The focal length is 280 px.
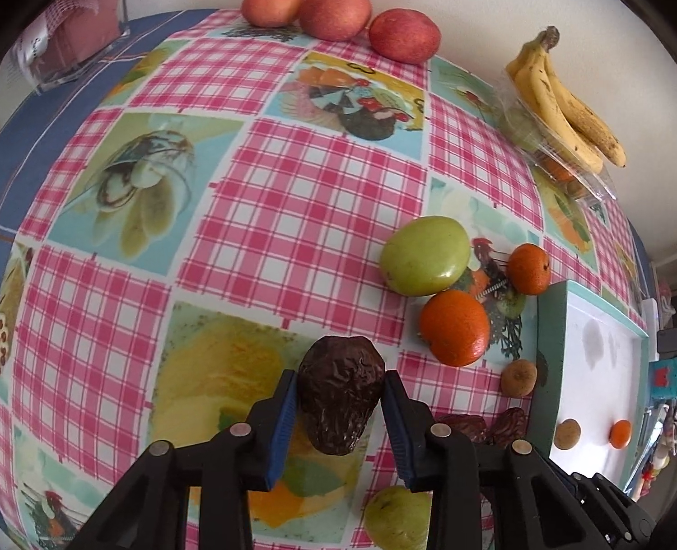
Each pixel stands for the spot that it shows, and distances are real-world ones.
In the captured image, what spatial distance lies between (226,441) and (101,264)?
0.425 ft

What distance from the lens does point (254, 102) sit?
0.552 ft

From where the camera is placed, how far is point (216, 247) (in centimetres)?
13.7

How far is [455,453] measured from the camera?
0.060 metres

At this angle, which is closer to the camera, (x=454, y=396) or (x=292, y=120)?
(x=454, y=396)

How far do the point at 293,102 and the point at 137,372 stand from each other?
0.200 metres

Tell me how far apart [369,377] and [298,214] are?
0.311 feet

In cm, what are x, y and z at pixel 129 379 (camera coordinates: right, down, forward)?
(-10.8, 5.0, 10.5)

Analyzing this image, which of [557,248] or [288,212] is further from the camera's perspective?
[557,248]

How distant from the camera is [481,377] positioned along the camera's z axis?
0.150m

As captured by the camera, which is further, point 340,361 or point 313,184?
point 313,184

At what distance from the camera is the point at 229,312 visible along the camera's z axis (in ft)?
0.421

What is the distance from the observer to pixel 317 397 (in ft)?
0.339

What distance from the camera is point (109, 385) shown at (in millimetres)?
100

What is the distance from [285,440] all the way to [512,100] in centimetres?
32.5

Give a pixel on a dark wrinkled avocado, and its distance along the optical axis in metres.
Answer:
(338,388), 0.102 metres

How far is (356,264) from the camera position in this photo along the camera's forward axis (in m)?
0.151

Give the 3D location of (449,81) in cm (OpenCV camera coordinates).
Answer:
(13.1, -23.6, 25.3)
